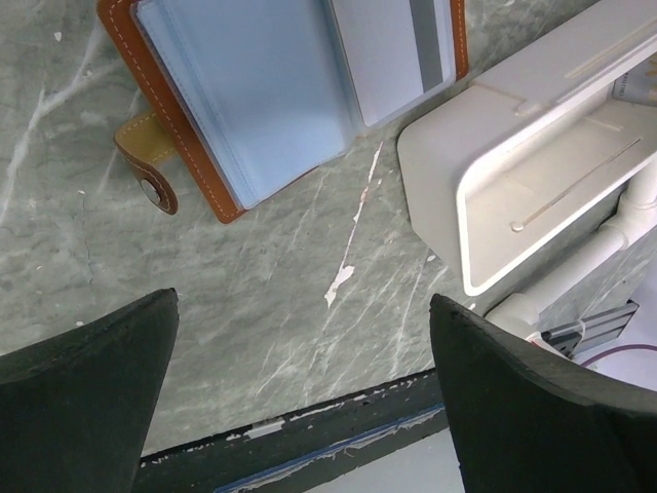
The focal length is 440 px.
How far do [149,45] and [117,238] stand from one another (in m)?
0.09

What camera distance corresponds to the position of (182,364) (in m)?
0.26

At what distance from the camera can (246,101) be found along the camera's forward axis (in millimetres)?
180

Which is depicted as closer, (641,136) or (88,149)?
(88,149)

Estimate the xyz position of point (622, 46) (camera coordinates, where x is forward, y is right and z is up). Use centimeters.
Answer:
(24.9, 16.5, 11.2)

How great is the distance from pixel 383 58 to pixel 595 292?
52.4 centimetres

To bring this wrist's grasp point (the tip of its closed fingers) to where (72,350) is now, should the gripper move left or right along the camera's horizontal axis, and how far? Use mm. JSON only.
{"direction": "left", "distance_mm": 44}

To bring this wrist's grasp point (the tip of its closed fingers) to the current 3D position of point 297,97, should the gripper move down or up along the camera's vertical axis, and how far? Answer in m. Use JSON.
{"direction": "up", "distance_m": 0.083}

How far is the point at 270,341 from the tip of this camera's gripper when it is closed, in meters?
0.15

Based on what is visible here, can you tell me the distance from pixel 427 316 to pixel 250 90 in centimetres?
26.2

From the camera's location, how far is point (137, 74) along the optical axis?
0.16m

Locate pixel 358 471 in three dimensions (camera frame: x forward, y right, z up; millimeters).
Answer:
(470, 32, -241)

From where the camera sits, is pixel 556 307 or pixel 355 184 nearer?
pixel 355 184

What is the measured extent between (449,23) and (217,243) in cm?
15.6

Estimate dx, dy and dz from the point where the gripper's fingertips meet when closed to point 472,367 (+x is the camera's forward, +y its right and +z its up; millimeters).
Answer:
(-42, 44, -11)

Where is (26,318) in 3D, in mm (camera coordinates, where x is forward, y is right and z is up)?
(192, -134, -32)

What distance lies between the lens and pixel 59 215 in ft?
0.58

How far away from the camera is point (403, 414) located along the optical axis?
1.507 feet

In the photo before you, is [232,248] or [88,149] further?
[232,248]

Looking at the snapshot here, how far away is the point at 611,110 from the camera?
337 millimetres

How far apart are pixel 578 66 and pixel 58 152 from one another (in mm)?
263

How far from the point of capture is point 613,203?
0.46m

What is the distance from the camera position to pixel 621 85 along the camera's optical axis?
33.6cm

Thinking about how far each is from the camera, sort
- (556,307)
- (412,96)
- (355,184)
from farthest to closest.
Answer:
(556,307) → (355,184) → (412,96)

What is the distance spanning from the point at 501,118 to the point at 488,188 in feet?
0.30

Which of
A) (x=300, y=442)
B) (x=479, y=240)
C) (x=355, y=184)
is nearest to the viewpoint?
(x=355, y=184)

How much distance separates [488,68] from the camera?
0.880 feet
